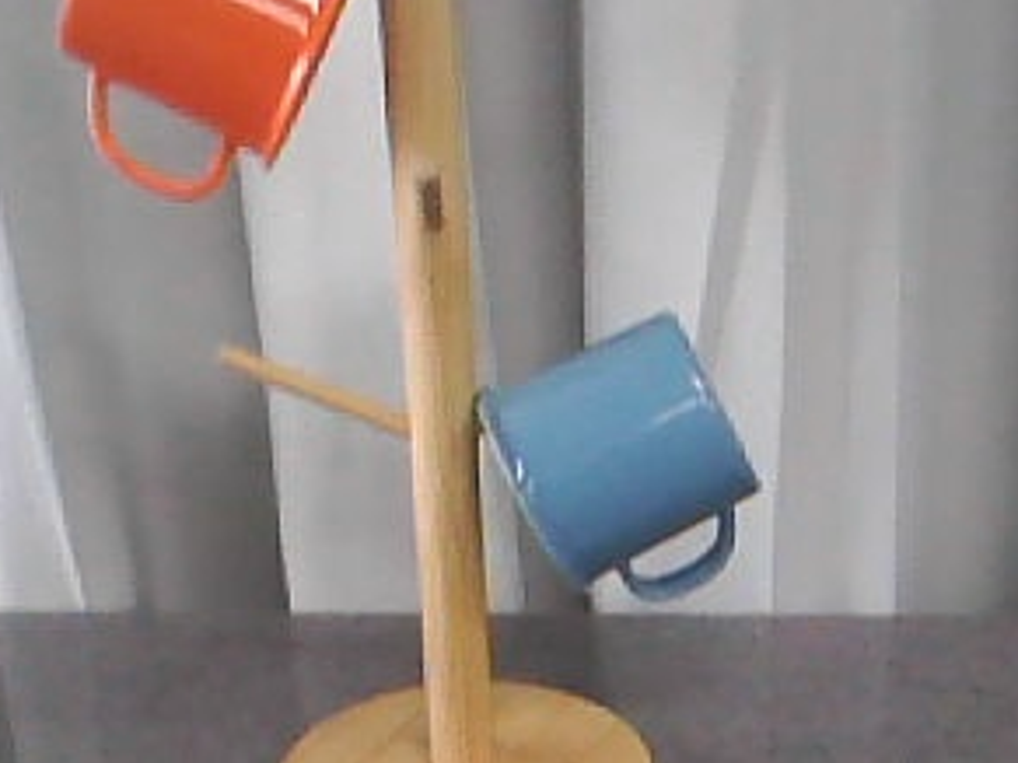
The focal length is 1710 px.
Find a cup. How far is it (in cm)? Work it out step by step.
Location: (617, 446)
Edges: (528, 521), (729, 420)
Span in pixels = √((729 − 528)² + (521 − 420)²) = 225 px
True span ≈ 6.8 cm
Depth = focal length × true span / span in pixels = 1710 × 6.8 / 225 = 51.7 cm
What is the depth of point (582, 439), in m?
0.51
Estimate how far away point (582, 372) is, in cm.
52.5
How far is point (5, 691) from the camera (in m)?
0.69
